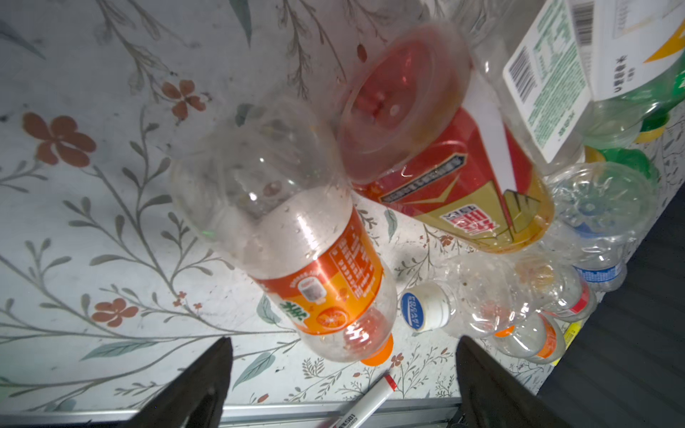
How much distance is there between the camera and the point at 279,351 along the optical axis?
0.177 meters

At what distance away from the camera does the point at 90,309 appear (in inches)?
4.55

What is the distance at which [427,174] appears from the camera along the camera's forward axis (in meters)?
0.096

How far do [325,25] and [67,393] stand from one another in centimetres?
21.9

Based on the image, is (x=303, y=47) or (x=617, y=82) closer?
(x=303, y=47)

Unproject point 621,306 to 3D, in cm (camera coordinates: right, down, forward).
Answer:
(65.5, 20.3, 56.2)

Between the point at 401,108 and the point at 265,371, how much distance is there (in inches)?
7.42

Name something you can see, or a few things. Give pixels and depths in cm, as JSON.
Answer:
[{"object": "orange label", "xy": [328, 283], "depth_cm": 9.9}]

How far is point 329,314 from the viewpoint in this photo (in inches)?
4.18

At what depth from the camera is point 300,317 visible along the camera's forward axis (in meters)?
0.108

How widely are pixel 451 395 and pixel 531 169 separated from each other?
360 mm

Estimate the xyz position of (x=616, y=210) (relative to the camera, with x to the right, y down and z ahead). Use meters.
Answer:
(0.189, -0.003, 0.165)

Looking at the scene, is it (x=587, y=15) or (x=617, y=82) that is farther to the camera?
(x=617, y=82)

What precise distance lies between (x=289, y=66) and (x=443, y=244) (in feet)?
0.608

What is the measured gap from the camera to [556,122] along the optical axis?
16.4 cm

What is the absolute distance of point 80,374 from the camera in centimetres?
12.3

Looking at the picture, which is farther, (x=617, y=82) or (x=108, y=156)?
(x=617, y=82)

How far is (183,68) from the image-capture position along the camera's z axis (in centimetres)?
10.1
